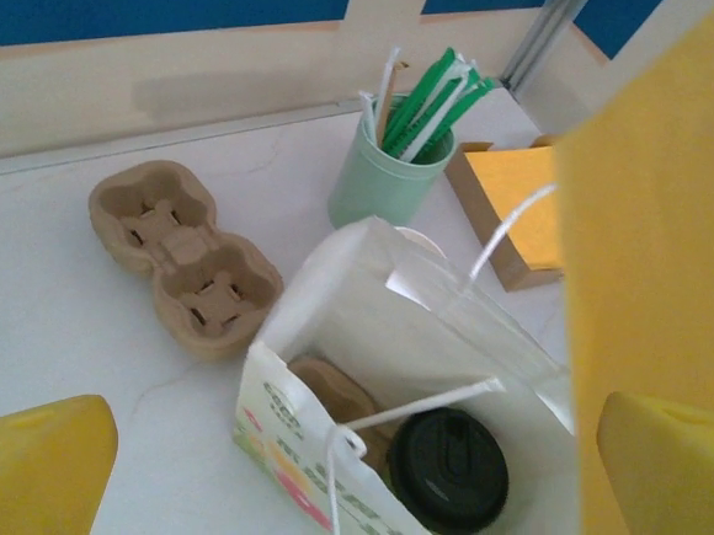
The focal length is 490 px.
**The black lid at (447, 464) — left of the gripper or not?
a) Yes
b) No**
b) No

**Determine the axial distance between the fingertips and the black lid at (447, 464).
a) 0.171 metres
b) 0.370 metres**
a) 0.171 metres

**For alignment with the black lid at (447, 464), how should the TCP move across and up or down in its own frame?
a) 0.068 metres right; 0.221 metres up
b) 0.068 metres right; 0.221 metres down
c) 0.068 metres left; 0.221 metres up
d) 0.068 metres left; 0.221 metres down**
b) 0.068 metres right; 0.221 metres down

